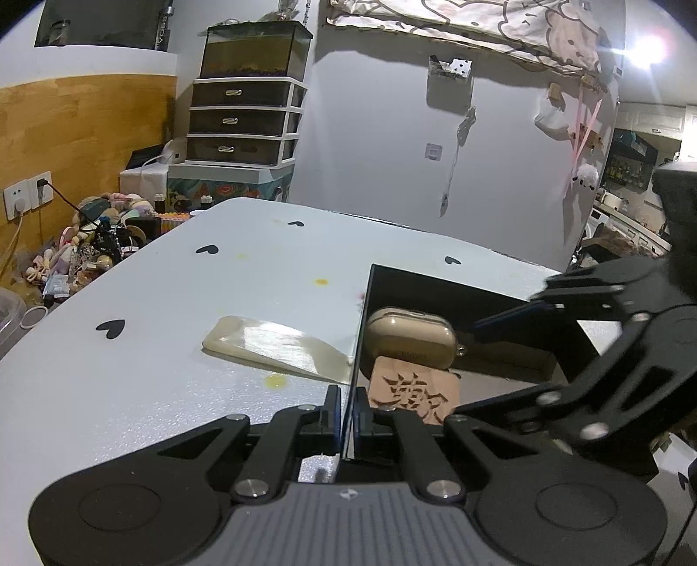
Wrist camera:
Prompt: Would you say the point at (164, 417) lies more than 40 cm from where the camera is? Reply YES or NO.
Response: NO

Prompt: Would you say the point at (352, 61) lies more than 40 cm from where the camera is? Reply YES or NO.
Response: YES

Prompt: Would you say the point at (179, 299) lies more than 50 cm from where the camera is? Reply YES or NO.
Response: NO

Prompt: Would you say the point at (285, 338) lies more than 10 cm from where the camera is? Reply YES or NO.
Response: YES

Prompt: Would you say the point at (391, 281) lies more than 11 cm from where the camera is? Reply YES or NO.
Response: YES

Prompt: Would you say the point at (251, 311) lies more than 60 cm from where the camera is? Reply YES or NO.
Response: NO

